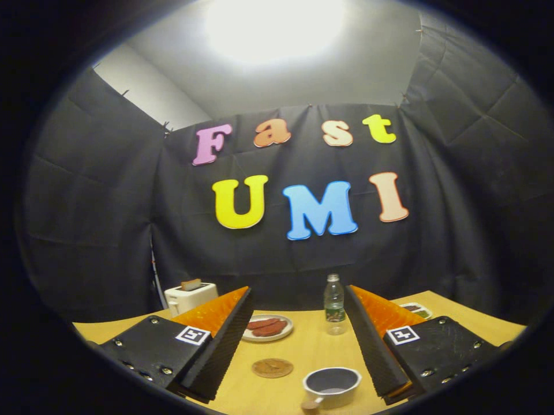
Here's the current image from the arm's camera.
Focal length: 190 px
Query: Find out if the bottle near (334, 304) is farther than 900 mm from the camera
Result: no
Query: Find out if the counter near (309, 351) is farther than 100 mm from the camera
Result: yes
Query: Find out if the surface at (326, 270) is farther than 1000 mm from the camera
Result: no
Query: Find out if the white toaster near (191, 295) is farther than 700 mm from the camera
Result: no
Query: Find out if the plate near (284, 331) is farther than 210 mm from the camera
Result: yes
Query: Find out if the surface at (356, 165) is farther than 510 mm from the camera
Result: yes
